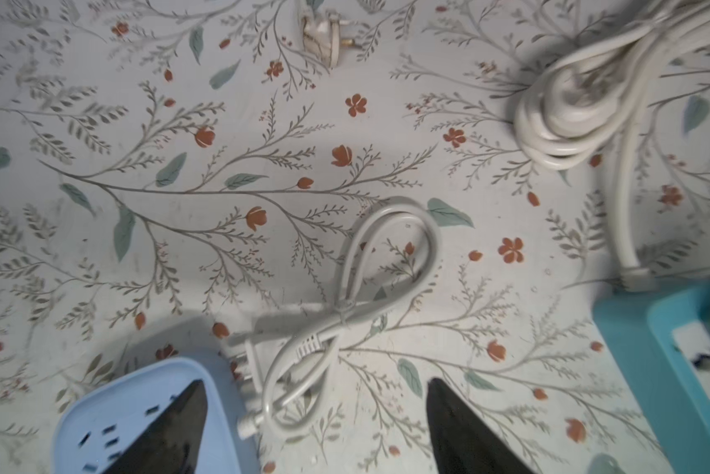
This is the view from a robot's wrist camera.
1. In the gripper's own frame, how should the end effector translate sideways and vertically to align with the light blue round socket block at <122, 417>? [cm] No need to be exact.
11 cm to the left, 7 cm down
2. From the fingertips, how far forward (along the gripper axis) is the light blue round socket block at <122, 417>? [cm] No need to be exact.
4 cm
